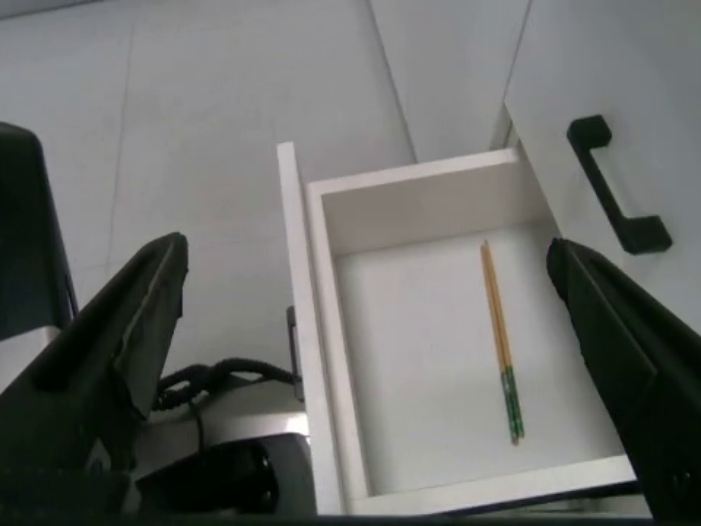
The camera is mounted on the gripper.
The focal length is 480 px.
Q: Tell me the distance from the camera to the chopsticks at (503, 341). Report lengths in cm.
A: 53.3 centimetres
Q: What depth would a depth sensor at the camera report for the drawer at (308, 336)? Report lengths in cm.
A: 38.7 centimetres
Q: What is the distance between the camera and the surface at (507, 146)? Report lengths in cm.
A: 52.0 centimetres
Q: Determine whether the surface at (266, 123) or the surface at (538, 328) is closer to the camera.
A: the surface at (538, 328)
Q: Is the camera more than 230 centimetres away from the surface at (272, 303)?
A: no
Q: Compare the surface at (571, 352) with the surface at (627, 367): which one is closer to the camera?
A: the surface at (627, 367)
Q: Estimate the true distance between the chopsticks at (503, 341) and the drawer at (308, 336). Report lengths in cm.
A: 25.1 centimetres
